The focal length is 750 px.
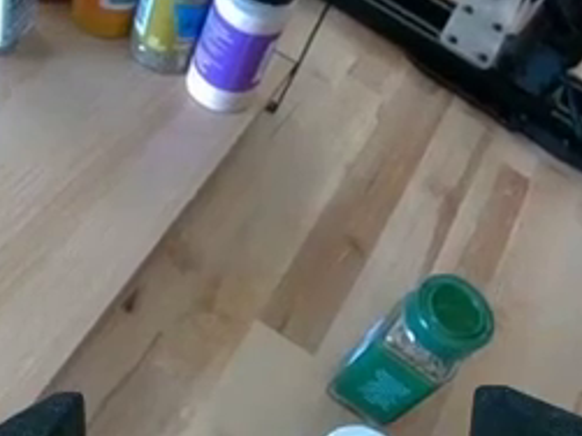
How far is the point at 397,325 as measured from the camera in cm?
40.4

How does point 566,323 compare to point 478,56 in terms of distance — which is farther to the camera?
point 478,56

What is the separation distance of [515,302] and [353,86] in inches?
8.56

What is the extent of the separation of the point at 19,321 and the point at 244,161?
22.9cm

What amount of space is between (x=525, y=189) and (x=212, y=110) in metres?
0.287

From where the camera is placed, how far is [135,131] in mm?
469

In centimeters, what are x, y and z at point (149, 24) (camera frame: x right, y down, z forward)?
(-9.1, -12.2, 48.1)

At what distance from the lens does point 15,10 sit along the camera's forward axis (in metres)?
0.449

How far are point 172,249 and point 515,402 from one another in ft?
1.309

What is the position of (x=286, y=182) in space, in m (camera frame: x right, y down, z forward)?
(-0.005, -0.025, 0.554)

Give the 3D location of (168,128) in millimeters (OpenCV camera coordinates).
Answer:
(-79, -56, 480)

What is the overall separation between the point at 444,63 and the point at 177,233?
316 mm

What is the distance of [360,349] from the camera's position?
1.455ft

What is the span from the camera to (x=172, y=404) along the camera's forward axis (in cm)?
42.2

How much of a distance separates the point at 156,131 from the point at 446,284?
0.662ft

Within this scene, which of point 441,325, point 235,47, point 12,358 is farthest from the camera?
point 235,47

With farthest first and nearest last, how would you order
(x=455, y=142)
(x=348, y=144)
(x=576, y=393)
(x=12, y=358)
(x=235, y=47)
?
(x=455, y=142), (x=348, y=144), (x=576, y=393), (x=235, y=47), (x=12, y=358)

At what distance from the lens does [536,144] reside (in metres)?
0.686

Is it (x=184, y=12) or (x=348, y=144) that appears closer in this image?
(x=184, y=12)

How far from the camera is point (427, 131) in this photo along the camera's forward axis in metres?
0.644

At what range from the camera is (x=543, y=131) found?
0.686m

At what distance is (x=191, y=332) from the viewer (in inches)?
17.88

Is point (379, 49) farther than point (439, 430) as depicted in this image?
Yes
